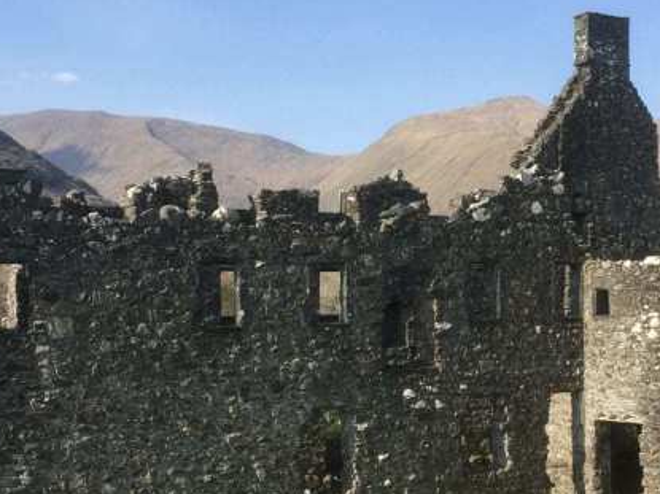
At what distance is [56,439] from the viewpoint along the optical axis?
18544 mm

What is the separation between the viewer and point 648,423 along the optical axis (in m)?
20.8

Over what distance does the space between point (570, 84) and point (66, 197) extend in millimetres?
14425

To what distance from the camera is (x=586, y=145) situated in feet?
88.0

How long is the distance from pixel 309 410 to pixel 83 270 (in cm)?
514

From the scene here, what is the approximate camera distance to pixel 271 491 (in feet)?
65.1

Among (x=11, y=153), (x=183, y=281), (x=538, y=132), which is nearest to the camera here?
(x=183, y=281)

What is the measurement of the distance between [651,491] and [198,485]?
31.2 feet

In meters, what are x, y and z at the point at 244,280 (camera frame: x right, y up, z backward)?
(-1.65, -0.66, -19.84)

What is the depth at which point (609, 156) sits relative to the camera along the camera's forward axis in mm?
27187

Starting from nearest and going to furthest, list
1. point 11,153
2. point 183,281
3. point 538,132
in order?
point 183,281
point 538,132
point 11,153

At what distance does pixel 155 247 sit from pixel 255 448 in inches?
173

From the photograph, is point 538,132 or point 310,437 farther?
point 538,132

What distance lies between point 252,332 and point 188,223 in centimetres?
245

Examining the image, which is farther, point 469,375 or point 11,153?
point 11,153

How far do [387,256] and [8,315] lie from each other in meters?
7.40

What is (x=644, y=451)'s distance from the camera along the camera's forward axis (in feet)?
68.2

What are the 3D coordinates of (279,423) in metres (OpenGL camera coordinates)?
(-1.01, -3.52, -20.01)

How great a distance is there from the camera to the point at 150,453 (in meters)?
19.1

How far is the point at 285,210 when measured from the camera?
66.1 ft

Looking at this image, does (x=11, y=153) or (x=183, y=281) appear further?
(x=11, y=153)

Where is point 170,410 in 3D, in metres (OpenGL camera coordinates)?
(-3.00, -3.12, -19.27)

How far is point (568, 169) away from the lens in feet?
86.6
